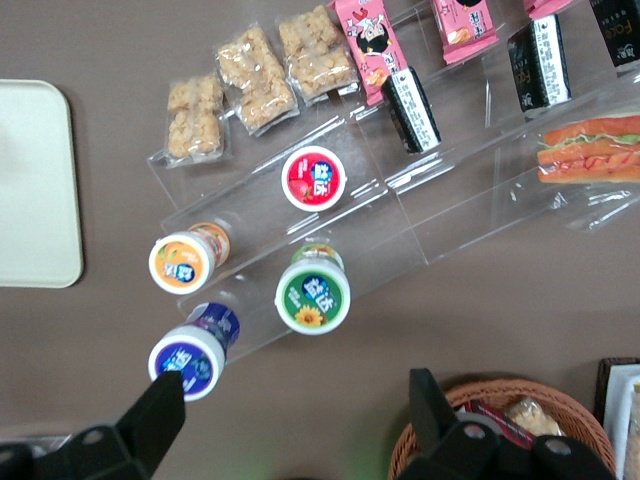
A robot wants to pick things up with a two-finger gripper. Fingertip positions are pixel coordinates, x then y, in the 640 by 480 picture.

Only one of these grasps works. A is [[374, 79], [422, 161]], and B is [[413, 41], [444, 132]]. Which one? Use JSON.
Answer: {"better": "A", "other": "slips"}

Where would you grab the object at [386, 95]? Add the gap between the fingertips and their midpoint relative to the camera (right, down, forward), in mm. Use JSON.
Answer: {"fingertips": [[382, 126], [433, 104]], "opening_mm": 52, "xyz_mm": [80, -120, 368]}

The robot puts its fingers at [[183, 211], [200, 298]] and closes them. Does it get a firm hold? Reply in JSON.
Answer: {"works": false, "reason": "blocked"}

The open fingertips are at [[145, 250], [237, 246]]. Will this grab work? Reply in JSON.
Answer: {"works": true}

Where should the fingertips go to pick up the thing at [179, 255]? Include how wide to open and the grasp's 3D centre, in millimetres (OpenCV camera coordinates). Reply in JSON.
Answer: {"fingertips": [[148, 252], [236, 260]], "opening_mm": 86, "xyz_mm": [-126, 15, 368]}

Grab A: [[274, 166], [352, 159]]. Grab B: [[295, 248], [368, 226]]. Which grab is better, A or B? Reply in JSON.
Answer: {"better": "A", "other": "misses"}

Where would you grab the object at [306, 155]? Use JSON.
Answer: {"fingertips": [[276, 183], [353, 179]]}

